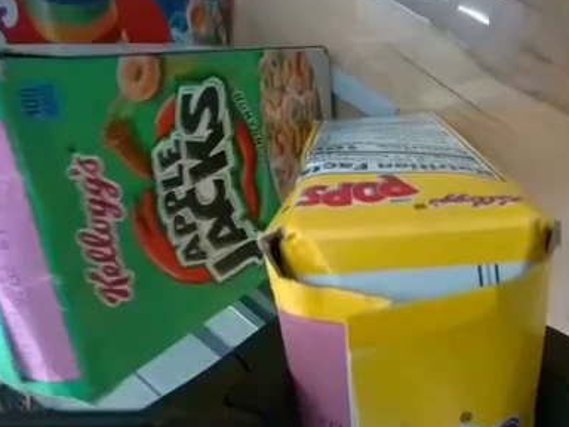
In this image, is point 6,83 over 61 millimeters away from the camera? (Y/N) Y
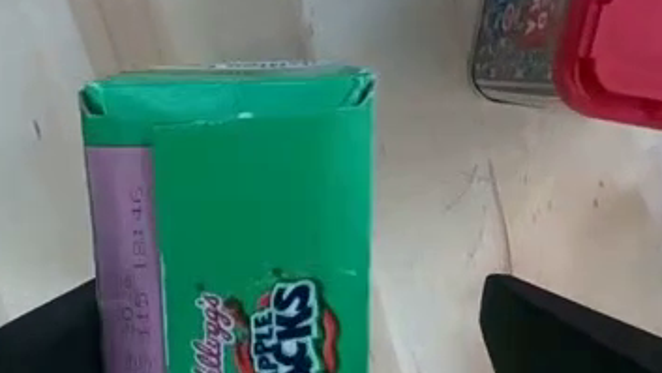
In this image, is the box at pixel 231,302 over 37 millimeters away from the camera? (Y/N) Y
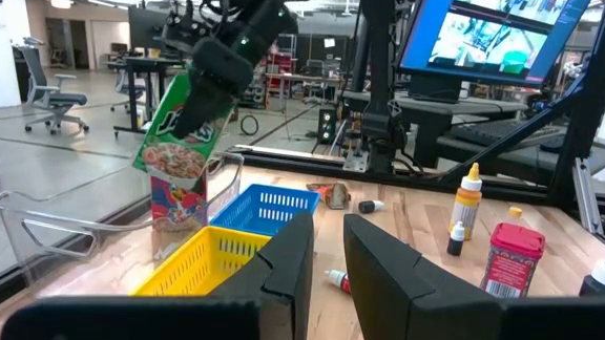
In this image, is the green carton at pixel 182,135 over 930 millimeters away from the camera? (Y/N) N
